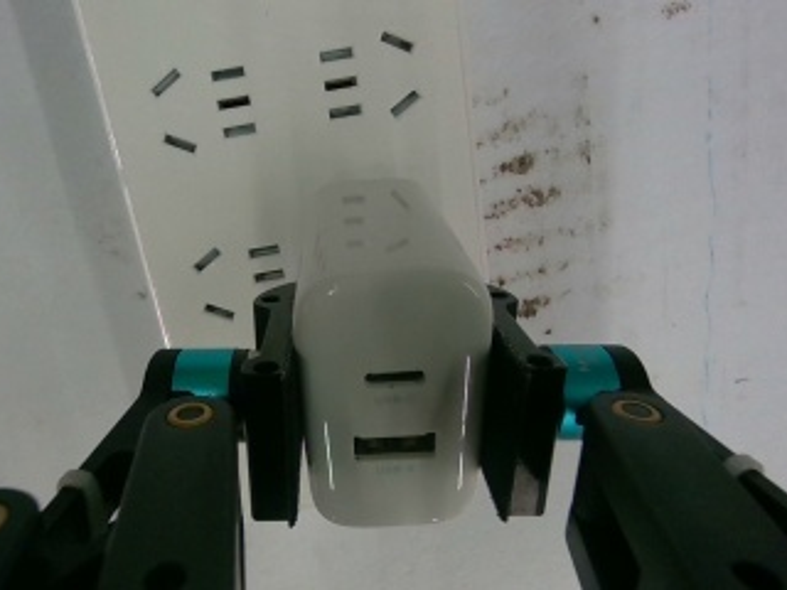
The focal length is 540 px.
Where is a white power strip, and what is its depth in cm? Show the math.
Pixel: (271, 99)
Opposite edges: (124, 177), (469, 141)
Size in the image = √((469 - 124)² + (177 - 141)²) = 347 px
Actual size ≈ 8.3 cm
Depth = focal length × actual size / size in the image = 540 × 8.3 / 347 = 12.9 cm
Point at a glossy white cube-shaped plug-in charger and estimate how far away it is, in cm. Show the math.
Pixel: (392, 330)
Opposite edges: (298, 352), (485, 352)
Size in the image = 485 - 298 = 187 px
Actual size ≈ 2.9 cm
Depth = focal length × actual size / size in the image = 540 × 2.9 / 187 = 8.4 cm
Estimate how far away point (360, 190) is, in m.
0.121
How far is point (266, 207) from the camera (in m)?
0.130
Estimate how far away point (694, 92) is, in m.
0.157
